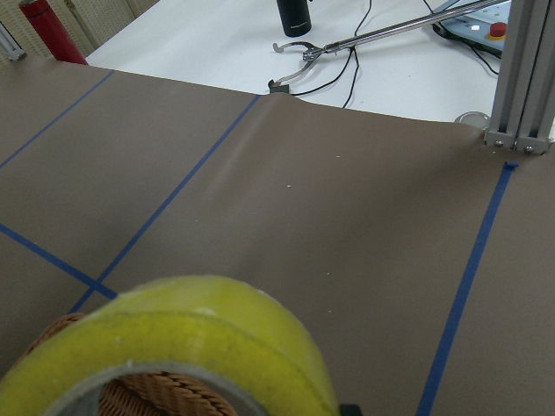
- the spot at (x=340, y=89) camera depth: 0.82 m
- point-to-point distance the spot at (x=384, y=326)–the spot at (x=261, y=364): 0.31 m
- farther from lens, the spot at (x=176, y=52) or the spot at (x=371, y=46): the spot at (x=176, y=52)
